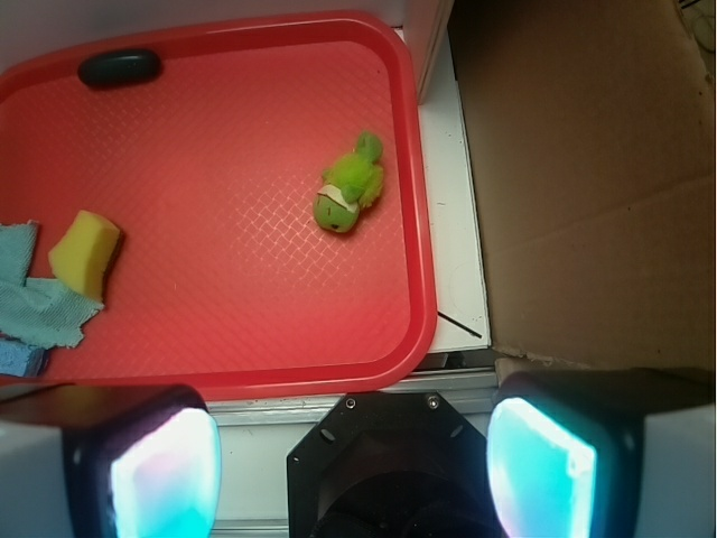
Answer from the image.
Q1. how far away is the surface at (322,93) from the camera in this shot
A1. 30 centimetres

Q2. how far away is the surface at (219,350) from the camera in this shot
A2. 29 centimetres

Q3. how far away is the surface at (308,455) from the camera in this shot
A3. 27 centimetres

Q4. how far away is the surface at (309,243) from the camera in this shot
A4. 29 centimetres

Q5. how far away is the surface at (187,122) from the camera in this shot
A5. 30 centimetres

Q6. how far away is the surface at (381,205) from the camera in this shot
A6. 30 centimetres

